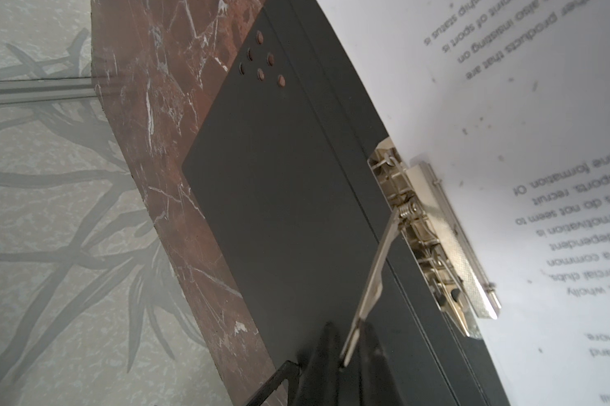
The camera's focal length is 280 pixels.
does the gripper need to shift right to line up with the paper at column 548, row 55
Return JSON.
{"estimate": true}
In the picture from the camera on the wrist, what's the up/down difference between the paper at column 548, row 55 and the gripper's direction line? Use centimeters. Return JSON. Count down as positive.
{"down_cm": -8.1}
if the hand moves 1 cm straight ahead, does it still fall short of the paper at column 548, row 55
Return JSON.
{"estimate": true}
